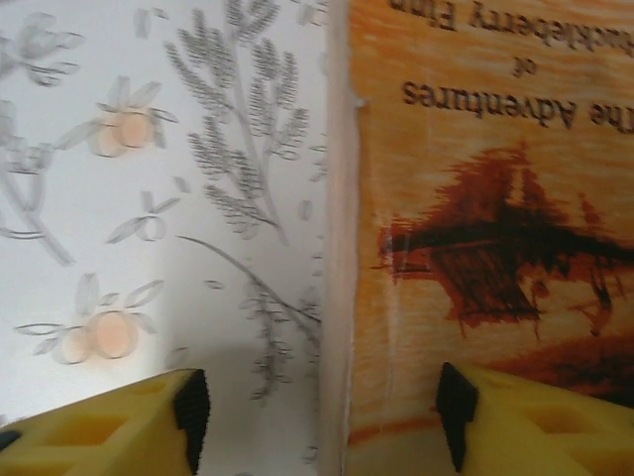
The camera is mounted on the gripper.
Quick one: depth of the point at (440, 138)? ~9.8cm.
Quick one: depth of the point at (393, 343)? ~8.7cm.
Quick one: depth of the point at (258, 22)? ~12.0cm.
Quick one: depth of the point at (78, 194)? ~10.7cm.
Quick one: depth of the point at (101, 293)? ~10.5cm.
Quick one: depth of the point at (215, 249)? ~11.0cm.
